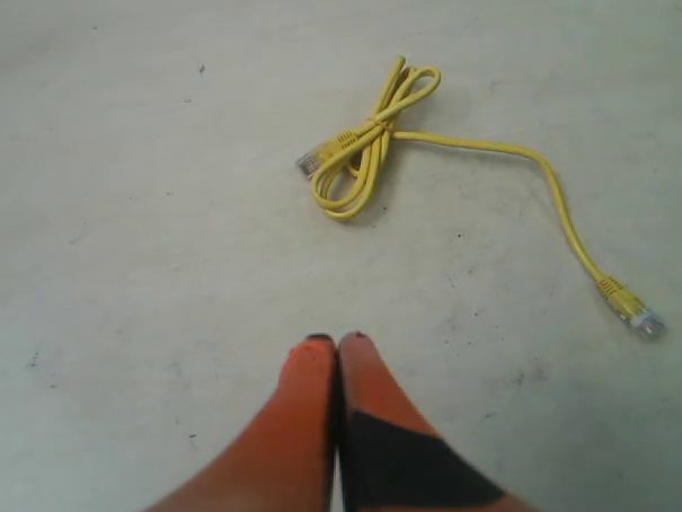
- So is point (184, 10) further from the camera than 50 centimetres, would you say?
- no
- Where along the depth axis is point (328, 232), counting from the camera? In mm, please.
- 322 millimetres from the camera.
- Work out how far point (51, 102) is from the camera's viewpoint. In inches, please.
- I'd estimate 13 inches.
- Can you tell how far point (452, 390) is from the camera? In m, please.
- Depth: 0.29 metres.
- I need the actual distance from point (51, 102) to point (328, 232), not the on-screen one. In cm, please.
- About 19 centimetres, straight-line.
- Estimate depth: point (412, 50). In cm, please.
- 39 centimetres from the camera.
